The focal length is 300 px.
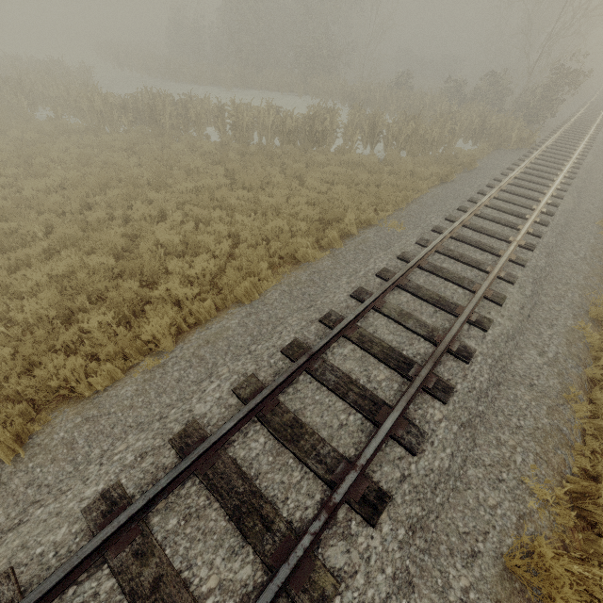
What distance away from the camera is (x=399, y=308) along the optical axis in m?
6.08

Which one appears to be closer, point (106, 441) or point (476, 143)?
point (106, 441)

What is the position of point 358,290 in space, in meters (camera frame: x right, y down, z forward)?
(1.21, -0.23, 6.42)

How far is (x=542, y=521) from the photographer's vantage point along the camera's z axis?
373 centimetres

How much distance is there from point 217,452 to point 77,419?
84.3 inches

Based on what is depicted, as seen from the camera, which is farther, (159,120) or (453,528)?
(159,120)

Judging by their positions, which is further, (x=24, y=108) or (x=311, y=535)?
(x=24, y=108)

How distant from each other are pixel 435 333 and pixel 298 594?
4345 millimetres

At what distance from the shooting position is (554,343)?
592 cm

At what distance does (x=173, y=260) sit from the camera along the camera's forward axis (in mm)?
7113

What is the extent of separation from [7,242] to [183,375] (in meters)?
6.78

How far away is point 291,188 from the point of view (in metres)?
11.8

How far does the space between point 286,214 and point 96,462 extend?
794 centimetres

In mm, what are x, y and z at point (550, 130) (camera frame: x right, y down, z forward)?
(17190, -11796, 20797)

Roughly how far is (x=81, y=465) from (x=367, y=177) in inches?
493

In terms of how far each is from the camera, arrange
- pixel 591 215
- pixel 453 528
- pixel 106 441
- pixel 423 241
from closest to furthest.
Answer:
pixel 453 528 → pixel 106 441 → pixel 423 241 → pixel 591 215

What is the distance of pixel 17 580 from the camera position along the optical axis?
2.90 meters

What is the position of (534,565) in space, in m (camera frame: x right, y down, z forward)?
(2.41, 2.73, 3.11)

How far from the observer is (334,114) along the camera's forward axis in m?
15.7

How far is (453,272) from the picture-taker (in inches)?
281

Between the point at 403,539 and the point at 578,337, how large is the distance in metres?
5.69

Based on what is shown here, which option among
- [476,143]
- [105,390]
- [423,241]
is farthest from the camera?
[476,143]

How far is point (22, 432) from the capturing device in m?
4.04
